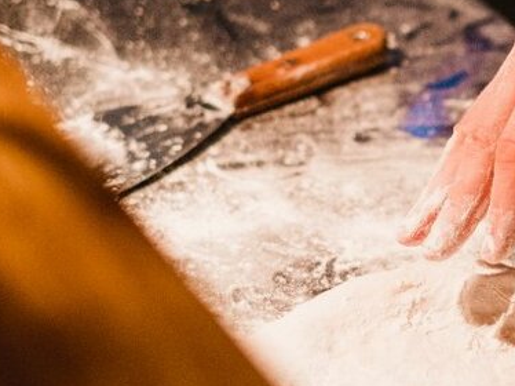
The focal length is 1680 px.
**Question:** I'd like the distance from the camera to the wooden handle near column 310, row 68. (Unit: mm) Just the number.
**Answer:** 1113

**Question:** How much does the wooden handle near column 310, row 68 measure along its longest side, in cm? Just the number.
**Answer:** 11

